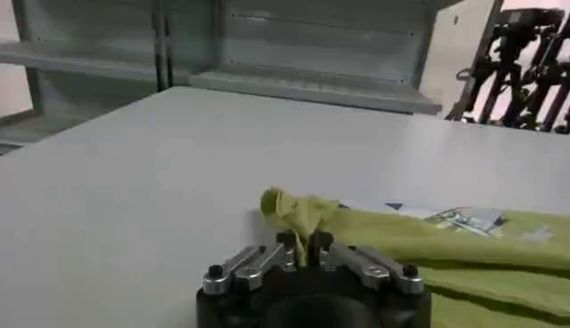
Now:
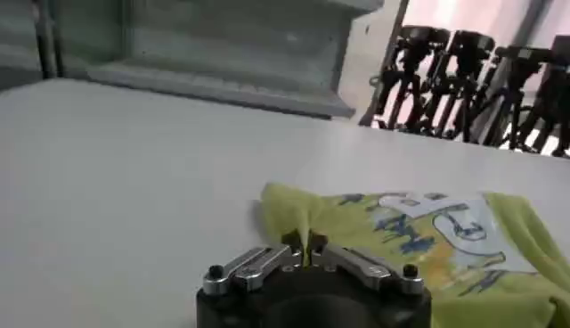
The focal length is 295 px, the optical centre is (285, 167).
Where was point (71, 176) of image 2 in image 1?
[203, 161]
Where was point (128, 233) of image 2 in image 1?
[255, 205]
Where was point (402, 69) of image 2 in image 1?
[497, 60]
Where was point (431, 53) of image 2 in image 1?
[537, 38]
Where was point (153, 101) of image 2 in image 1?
[251, 101]
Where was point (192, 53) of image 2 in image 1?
[274, 58]
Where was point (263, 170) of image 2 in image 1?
[357, 161]
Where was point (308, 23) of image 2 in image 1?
[389, 20]
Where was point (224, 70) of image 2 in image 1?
[304, 73]
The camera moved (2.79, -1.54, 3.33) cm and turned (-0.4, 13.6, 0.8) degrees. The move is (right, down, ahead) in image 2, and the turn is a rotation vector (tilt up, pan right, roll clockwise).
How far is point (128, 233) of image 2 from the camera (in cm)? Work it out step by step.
In image 1: (255, 205)
Lens distortion: small
Without the rotation = (255, 205) rotated by (0.4, -13.6, -0.8) degrees = (182, 206)
Parallax in x = 182 - 128 = 54 px
Pixels from centre = 182 - 285 = -103 px
Depth = (focal length × move right - pixels from centre × move ahead) / parallax = (295 × 2.79 - (-103) × 3.33) / 54 = (823.05 - (-342.99)) / 54 = 1166.04 / 54 = 21.6 cm
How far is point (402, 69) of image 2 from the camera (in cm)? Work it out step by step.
In image 1: (497, 60)
Lens distortion: small
Without the rotation = (497, 60) rotated by (0.4, -13.6, -0.8) degrees = (404, 69)
Parallax in x = 404 - 402 = 2 px, too small to triangulate
Depth ≈ 121.1 cm
